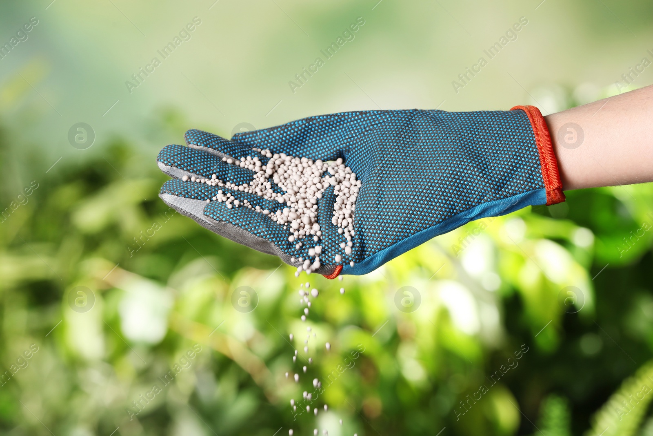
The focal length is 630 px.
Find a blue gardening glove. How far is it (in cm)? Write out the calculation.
Position in the image: (390, 171)
Endpoints: (161, 197), (556, 164)
Size in pixels = √((556 − 161)² + (197 − 164)²) = 396 px
Real size ≈ 22.3 cm
Distance from the camera = focal length × real size / size in pixels = 630 × 22.3 / 396 = 35.5 cm
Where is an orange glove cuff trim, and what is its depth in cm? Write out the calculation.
Position in the image: (545, 154)
Endpoints: (531, 106), (559, 201)
Size in pixels = √((559 − 531)² + (201 − 106)²) = 99 px
Real size ≈ 5.4 cm
Distance from the camera = focal length × real size / size in pixels = 630 × 5.4 / 99 = 34.4 cm
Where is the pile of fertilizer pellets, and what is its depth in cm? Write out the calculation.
Position in the image: (296, 198)
Endpoints: (184, 176), (352, 222)
Size in pixels = √((352 − 184)² + (222 − 176)²) = 174 px
Real size ≈ 10.4 cm
Distance from the camera = focal length × real size / size in pixels = 630 × 10.4 / 174 = 37.7 cm
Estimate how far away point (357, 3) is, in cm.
54.6
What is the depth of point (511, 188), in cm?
34.6
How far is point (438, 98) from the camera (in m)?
0.55
